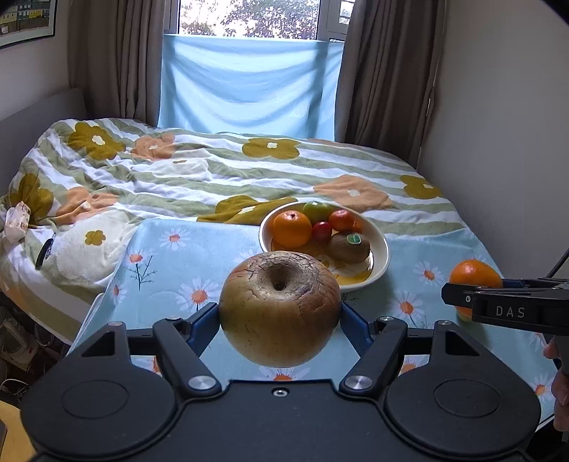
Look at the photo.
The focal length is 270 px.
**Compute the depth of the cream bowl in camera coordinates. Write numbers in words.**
Thirty-eight centimetres.

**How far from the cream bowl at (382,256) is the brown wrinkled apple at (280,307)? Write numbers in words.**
Thirty centimetres.

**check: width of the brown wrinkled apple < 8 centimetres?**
Yes.

